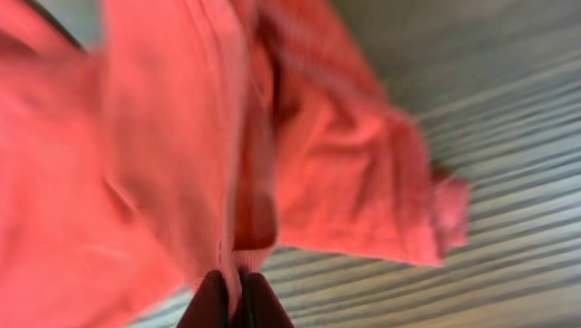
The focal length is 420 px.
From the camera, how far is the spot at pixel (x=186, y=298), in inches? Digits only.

9.7

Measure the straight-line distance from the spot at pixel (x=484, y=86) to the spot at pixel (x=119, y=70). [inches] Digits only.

6.8

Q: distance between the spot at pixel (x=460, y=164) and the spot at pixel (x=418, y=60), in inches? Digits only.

2.1

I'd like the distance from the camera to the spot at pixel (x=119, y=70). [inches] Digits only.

7.9

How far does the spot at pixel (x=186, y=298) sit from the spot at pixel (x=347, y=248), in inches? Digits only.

3.9

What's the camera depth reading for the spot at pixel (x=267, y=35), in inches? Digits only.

7.6

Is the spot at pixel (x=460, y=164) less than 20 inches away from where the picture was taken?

yes

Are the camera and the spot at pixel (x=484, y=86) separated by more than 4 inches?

yes

